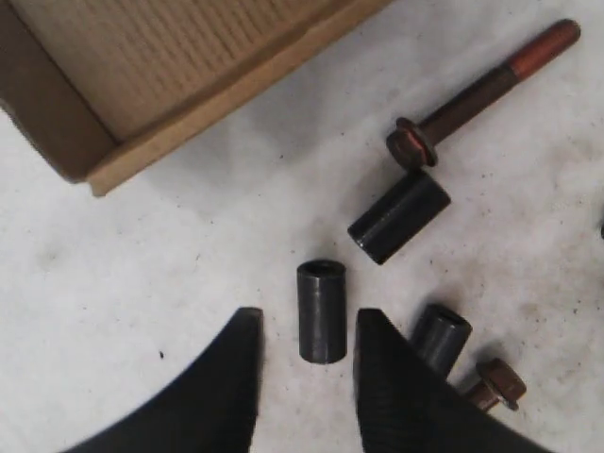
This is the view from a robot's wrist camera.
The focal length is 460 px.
Question: Determine the distance from the spot at (433, 364) to the spot at (394, 208). Answer in inches.
Answer: 2.4 inches

Question: How far does the spot at (394, 208) lie from the point of view of this shot (inches)?
Answer: 6.2 inches

Question: What's the straight distance from the spot at (568, 250) over to the spot at (110, 96) (inches)?
Answer: 6.9 inches

Question: How far into the scene is the spot at (568, 250), counting from the camera (inches)?
Answer: 7.0 inches

